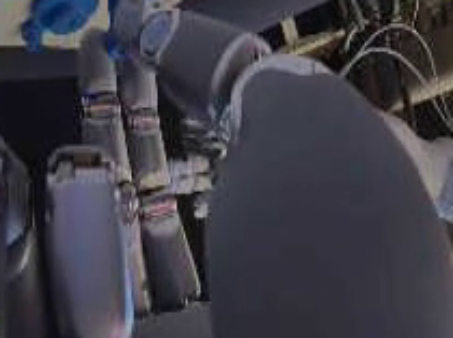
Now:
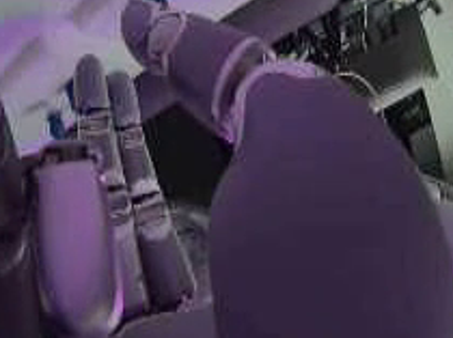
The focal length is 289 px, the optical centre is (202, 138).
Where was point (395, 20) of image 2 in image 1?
[446, 10]
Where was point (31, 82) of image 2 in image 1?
out of view
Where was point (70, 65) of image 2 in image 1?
out of view
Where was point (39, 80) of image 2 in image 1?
out of view
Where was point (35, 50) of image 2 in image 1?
out of view
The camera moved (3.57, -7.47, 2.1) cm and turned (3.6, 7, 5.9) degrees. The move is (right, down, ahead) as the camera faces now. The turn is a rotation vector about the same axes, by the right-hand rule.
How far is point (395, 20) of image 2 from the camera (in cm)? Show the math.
Match in image 1: (446, 10)
Lens distortion: too large to triangulate
Depth ≈ 125.4 cm
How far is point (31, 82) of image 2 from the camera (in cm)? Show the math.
Match in image 1: out of view, so can't triangulate
Depth ≈ 16.9 cm
